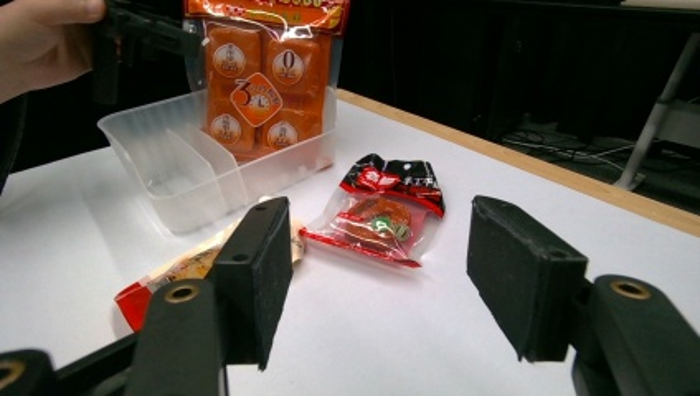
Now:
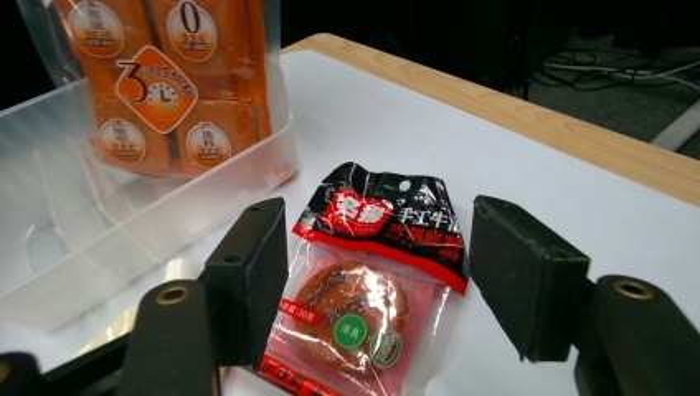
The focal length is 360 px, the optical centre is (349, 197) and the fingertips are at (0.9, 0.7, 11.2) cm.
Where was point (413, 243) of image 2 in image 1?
[412, 193]
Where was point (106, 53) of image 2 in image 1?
[231, 74]
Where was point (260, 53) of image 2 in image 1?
[323, 85]
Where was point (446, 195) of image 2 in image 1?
[432, 170]
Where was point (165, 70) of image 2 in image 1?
[265, 87]
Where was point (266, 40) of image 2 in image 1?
[329, 78]
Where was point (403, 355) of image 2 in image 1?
[410, 238]
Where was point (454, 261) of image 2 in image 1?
[437, 201]
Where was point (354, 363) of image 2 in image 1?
[383, 236]
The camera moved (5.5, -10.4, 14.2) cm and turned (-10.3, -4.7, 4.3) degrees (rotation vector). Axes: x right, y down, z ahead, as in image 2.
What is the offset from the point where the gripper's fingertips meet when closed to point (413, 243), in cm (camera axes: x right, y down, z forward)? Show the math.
Match in image 1: (412, 193)
Lens distortion: small
Without the rotation = (412, 193) rotated by (10.3, 4.7, -4.3) degrees = (442, 121)
Parallax in y = 121 - 243 = -122 px
Pixels from centre = 121 - 197 = -76 px
Depth = (focal length * move down - pixels from centre * move ahead) / parallax = (360 * (-10.4) - (-76) * 14.2) / (-122) = (-3744 - (-1079.2)) / (-122) = -2664.8 / (-122) = 21.8 cm
Right of the camera = (x - centre x) * depth / focal length = (413 - 349) * 21.8 / 360 = 3.9 cm
Down from the camera = (y - centre y) * depth / focal length = (243 - 197) * 21.8 / 360 = 2.8 cm
Offset = (right, down, depth) - fingertips = (3.9, 2.8, 21.8) - (0.9, 0.7, 11.2) = (3.0, 2.1, 10.6) cm
Would closing now pinch that exact spot? no
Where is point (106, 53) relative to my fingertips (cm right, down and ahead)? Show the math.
Match in image 1: (231, 74)
Lens distortion: small
Without the rotation = (231, 74) rotated by (10.3, 4.7, -4.3) degrees = (243, 9)
Parallax in x = 243 - 106 = 137 px
Pixels from centre = 243 - 349 = -106 px
Depth = (focal length * move right - pixels from centre * move ahead) / parallax = (360 * 5.5 - (-106) * 14.2) / 137 = (1980 - (-1505.2)) / 137 = 3485.2 / 137 = 25.4 cm
Right of the camera ~ -17.3 cm
Down from the camera ~ -10.4 cm
Offset = (right, down, depth) - fingertips = (-17.3, -10.4, 25.4) - (0.9, 0.7, 11.2) = (-18.2, -11.1, 14.2) cm
Would closing now pinch that exact spot? no
